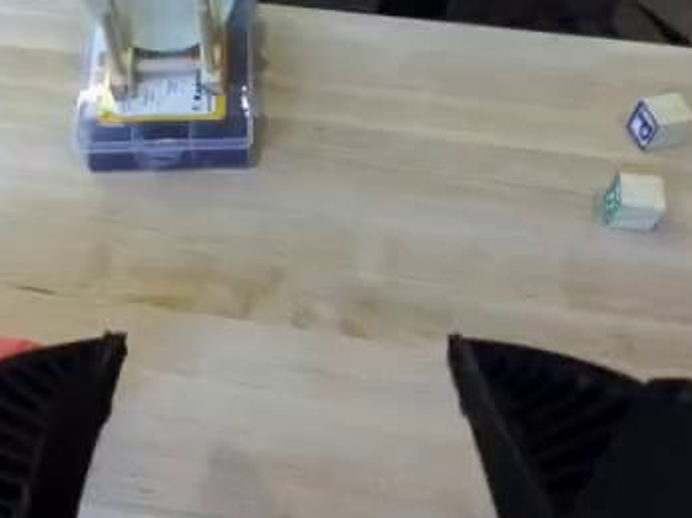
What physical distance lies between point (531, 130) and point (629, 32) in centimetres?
143.3

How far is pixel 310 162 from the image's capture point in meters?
0.57

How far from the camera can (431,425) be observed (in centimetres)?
46.4

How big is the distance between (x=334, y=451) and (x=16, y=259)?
264mm

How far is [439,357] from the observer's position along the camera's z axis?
488 mm

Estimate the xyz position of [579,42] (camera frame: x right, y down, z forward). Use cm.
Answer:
(19.8, -18.5, 65.2)

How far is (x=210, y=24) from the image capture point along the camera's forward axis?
1.757ft

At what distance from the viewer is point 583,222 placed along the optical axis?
553mm

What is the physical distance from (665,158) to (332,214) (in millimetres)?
262

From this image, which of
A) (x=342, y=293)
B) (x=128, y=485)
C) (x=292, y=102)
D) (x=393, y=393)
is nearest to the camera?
(x=128, y=485)

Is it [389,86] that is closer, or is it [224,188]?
[224,188]

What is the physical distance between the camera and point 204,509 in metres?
0.43

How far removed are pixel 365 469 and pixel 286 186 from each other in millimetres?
222

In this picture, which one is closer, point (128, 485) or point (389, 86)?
point (128, 485)

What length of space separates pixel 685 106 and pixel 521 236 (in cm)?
16.3

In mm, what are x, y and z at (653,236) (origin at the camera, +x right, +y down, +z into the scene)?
(220, -16, 550)

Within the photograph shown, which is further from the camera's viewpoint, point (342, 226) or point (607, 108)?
point (607, 108)

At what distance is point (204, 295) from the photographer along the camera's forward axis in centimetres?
50.2

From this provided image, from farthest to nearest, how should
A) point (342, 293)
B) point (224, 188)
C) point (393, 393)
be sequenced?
point (224, 188), point (342, 293), point (393, 393)

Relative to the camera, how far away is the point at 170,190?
54.8 centimetres

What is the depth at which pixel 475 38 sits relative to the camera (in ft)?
2.12

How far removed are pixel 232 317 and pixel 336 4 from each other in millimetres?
1622

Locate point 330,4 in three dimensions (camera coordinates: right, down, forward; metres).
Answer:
(-0.046, -0.669, 1.950)
